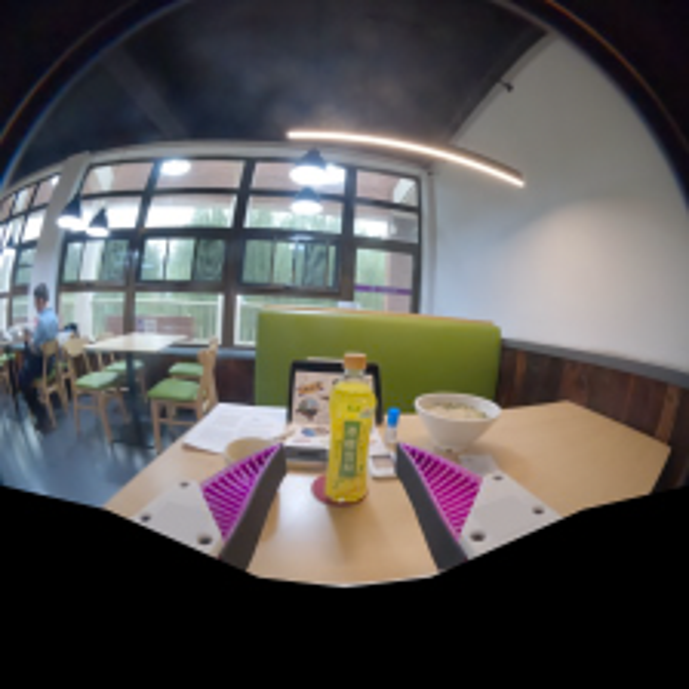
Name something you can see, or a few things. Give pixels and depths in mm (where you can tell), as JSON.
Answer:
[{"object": "white bowl", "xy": [456, 416]}, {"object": "yellow bottle", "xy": [352, 432]}, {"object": "wooden table", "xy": [570, 456]}, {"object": "white paper", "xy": [226, 429], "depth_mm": 590}]

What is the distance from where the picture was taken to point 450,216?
2.497 m

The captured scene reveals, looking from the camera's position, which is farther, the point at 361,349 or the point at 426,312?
the point at 426,312

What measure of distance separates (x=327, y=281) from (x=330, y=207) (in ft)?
3.088

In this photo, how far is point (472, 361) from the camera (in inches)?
54.70

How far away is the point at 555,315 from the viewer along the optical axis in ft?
3.939

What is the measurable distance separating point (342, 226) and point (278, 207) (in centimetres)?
82.6

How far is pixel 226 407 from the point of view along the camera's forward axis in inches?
28.95

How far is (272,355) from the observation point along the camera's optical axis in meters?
1.302

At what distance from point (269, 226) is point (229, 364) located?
1.678 m

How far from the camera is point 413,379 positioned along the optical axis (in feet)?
4.481

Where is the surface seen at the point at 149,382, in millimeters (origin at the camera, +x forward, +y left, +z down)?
(2447, 2266, 459)

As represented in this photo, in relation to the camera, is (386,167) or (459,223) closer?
(459,223)

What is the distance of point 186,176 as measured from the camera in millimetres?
2438

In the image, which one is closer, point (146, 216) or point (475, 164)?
point (475, 164)

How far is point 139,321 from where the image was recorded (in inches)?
102.15

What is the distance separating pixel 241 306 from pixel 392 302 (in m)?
1.840

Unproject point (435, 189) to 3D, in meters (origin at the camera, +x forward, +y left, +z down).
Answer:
(2.815, -1.108, -1.916)
